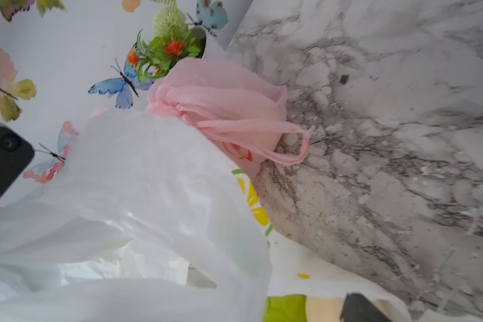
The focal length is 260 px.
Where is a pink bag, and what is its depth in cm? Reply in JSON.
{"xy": [210, 93], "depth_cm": 33.6}
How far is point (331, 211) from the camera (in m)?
0.318
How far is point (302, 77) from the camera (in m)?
0.413
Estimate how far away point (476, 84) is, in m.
0.258
